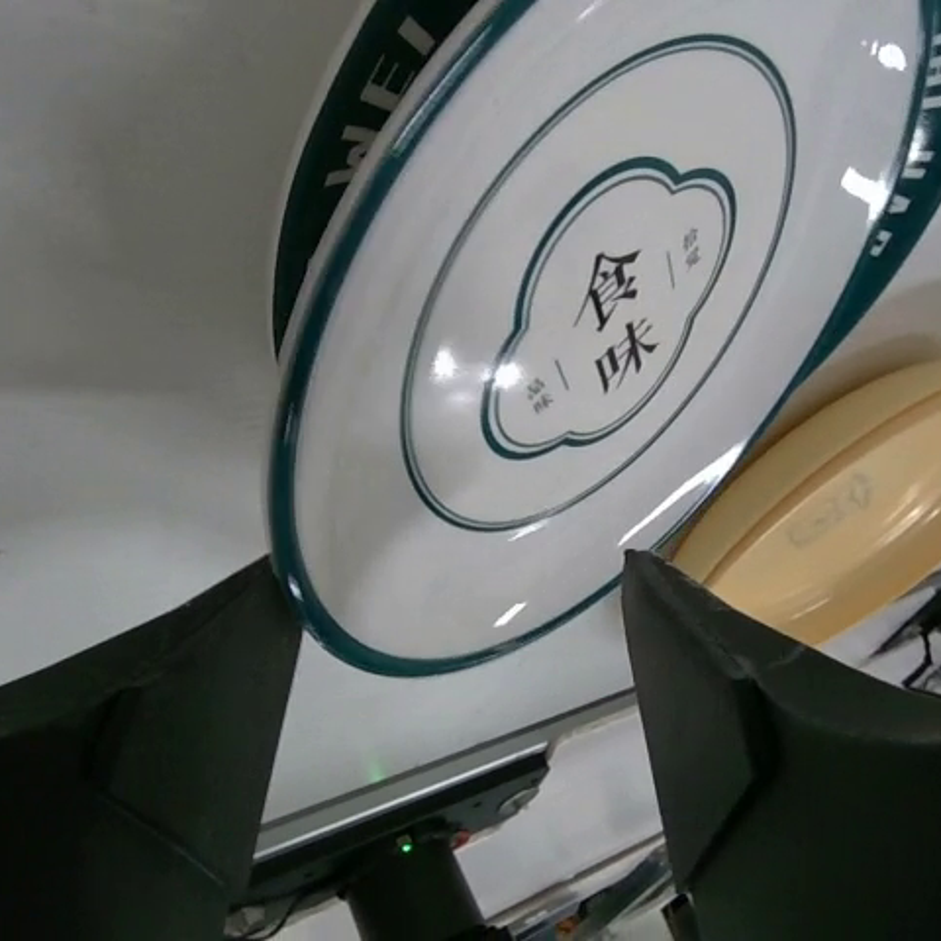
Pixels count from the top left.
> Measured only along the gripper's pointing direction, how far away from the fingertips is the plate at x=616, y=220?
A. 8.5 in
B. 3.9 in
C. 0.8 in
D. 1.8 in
D
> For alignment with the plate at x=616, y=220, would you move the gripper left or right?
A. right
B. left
A
